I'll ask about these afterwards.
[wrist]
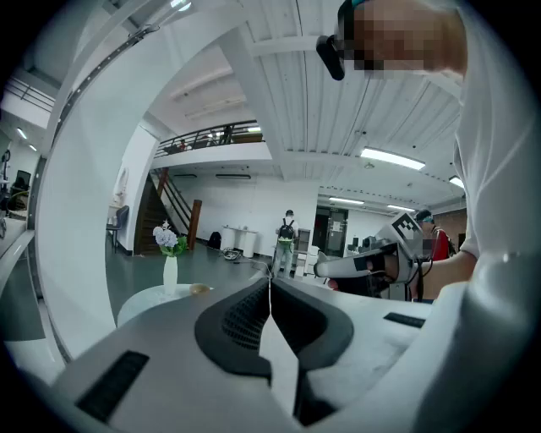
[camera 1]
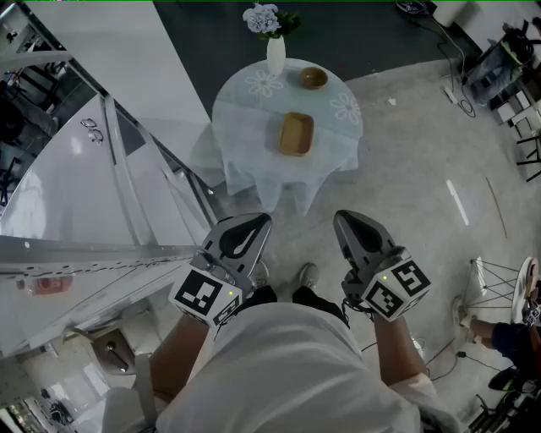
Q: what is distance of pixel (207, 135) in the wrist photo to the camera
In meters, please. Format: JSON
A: {"result_m": 3.59}
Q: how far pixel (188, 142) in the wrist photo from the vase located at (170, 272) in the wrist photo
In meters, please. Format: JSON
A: {"result_m": 4.86}
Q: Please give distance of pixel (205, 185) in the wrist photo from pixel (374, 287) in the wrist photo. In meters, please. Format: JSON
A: {"result_m": 5.13}
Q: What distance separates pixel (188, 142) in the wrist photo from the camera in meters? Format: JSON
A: {"result_m": 3.67}
